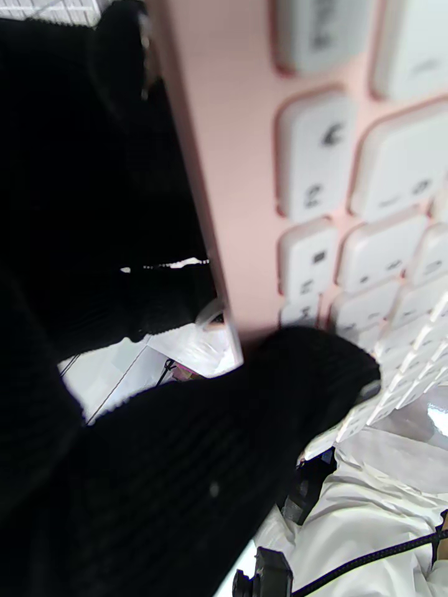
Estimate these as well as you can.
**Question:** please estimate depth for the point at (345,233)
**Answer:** Around 81 millimeters.

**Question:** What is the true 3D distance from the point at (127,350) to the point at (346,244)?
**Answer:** approx 776 millimeters

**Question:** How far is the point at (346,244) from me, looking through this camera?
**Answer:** The depth is 82 millimeters.

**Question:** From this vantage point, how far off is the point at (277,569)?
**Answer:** It's 217 millimeters away.

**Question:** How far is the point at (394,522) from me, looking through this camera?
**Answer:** Depth: 837 millimeters.

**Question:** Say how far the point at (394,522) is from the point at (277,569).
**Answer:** Roughly 795 millimeters.

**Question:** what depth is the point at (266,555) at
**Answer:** Depth: 233 millimeters.

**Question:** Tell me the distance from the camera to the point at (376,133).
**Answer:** The point at (376,133) sits about 60 millimeters away.

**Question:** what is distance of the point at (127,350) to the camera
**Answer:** 804 millimeters or so.

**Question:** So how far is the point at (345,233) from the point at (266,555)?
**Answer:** It's about 233 millimeters.

